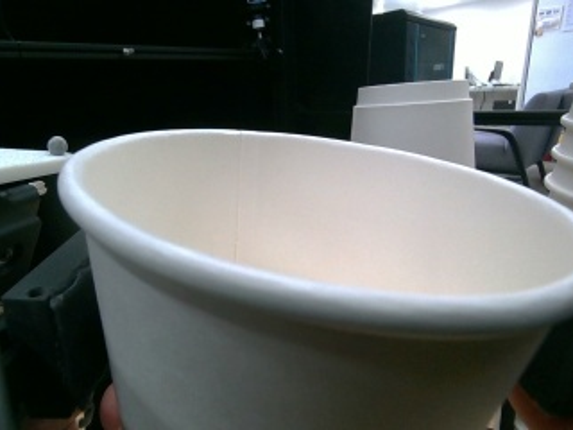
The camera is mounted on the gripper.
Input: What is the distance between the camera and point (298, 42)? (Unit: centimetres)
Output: 149 centimetres
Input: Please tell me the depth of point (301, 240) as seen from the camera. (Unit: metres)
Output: 0.13 metres
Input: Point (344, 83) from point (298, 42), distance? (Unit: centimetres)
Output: 25 centimetres
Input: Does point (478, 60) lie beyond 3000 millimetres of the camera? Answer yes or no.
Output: yes
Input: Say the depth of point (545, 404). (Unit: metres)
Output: 0.07 metres
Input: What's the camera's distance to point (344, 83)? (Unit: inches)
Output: 56 inches
